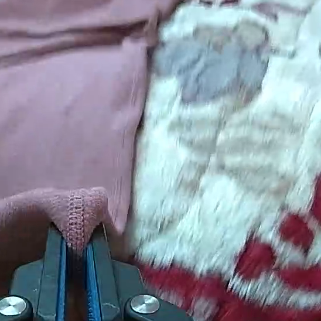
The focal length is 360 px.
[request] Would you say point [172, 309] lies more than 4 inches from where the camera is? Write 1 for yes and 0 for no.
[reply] 0
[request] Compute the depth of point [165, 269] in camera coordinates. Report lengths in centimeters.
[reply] 18.7
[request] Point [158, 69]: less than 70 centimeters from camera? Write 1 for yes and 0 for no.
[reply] 1
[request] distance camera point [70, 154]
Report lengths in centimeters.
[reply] 23.7
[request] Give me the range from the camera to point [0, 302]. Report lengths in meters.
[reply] 0.073
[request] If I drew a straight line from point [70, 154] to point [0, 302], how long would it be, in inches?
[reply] 6.7
